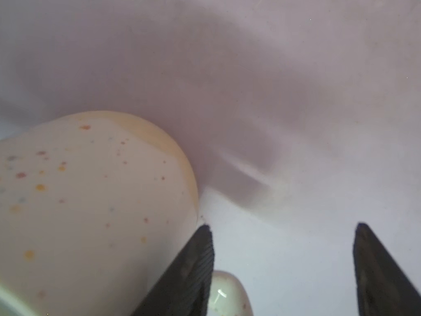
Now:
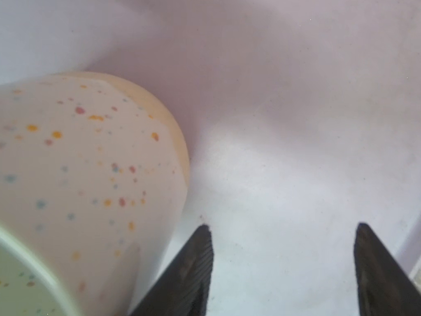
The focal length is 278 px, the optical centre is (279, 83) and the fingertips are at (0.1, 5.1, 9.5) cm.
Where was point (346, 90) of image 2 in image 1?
[392, 162]
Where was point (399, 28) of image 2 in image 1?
out of view
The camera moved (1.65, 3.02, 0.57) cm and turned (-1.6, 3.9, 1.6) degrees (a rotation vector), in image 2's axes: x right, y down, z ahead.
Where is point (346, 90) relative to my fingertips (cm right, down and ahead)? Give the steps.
Match in image 1: (392, 162)
Lens distortion: small, but non-square pixels can throw off triangulation
Estimated depth ≈ 14.7 cm
Right of the camera = (x − centre x) × depth ÷ focal length = (346 − 279) × 14.7 ÷ 278 = 3.5 cm
Down from the camera = (y − centre y) × depth ÷ focal length = (90 − 83) × 14.7 ÷ 278 = 0.4 cm
Offset = (right, down, depth) − fingertips = (3.5, 0.4, 14.7) − (0.1, 5.1, 9.5) = (3.4, -4.7, 5.2) cm
Would the fingertips close on that exact spot? no
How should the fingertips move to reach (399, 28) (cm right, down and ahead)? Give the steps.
Match in image 1: out of view, so can't triangulate
Estimated depth ≈ 14.2 cm
Right of the camera ≈ 6.2 cm
Down from the camera ≈ -2.6 cm
Offset = (right, down, depth) − fingertips = (6.2, -2.6, 14.2) − (0.1, 5.1, 9.5) = (6.1, -7.7, 4.7) cm
Would the fingertips close on that exact spot? no
